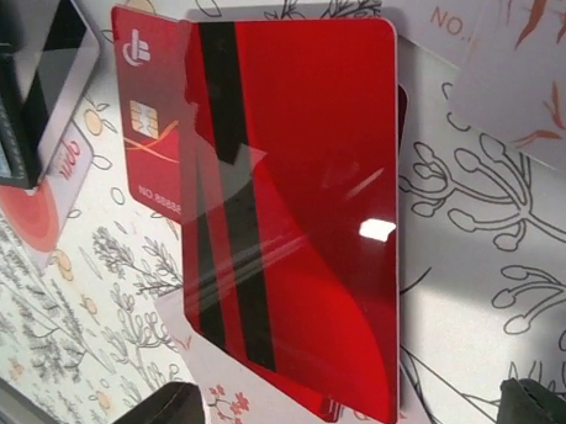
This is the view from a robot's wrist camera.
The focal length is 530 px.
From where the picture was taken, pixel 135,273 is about 18.0 cm away.
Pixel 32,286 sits 24.7 cm from the camera.
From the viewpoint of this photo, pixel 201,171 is 13.2 cm away.
